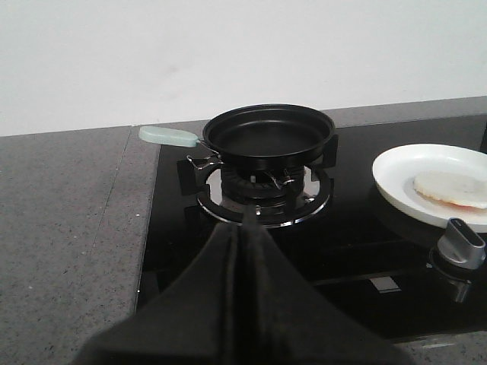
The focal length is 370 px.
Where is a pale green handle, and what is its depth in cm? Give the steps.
Position in the image: (154, 134)
Endpoints: (139, 132), (197, 140)
Span in pixels = √((197 - 139)² + (140 - 132)²) = 59 px
True span ≈ 6.4 cm
Depth = focal length · true span / span in pixels = 370 · 6.4 / 59 = 40.1 cm
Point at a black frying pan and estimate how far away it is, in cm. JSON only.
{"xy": [269, 136], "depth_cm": 51.4}
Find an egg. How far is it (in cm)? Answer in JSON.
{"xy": [457, 189], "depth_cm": 45.8}
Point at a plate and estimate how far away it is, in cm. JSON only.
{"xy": [396, 166], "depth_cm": 52.3}
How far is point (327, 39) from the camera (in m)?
0.696
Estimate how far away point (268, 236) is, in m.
0.109
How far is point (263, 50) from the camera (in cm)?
69.0
